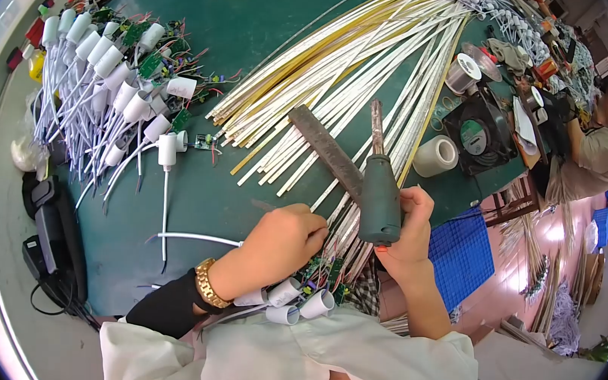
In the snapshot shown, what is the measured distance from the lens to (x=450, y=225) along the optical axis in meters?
0.852

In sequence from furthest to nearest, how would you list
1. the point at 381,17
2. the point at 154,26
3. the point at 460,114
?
the point at 381,17 → the point at 460,114 → the point at 154,26

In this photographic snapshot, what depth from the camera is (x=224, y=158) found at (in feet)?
1.083

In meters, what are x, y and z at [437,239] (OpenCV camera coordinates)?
(0.533, 0.205, 0.805)

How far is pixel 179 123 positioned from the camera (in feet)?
0.992

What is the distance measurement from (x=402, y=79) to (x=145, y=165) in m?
0.490

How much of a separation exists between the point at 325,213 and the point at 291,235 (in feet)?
0.323

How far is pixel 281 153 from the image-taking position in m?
0.336

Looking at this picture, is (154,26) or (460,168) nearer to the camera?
(154,26)

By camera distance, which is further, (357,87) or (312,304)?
(357,87)

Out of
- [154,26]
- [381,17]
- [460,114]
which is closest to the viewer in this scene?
[154,26]

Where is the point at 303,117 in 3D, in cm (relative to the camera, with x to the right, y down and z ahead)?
(-0.1, -10.6, 33.0)

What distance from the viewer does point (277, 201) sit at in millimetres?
326

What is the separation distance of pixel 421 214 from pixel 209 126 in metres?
0.323

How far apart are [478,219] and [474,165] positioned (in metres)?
0.788

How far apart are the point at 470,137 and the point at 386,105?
161 mm

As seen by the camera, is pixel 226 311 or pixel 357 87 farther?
pixel 357 87

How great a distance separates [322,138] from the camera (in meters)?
0.325

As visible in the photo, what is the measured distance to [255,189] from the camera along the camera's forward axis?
1.072 feet

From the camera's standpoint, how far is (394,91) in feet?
1.227

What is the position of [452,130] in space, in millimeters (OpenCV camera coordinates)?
(281, -108, 363)

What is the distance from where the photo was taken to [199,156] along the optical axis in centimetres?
32.7

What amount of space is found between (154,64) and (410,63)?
0.467 m
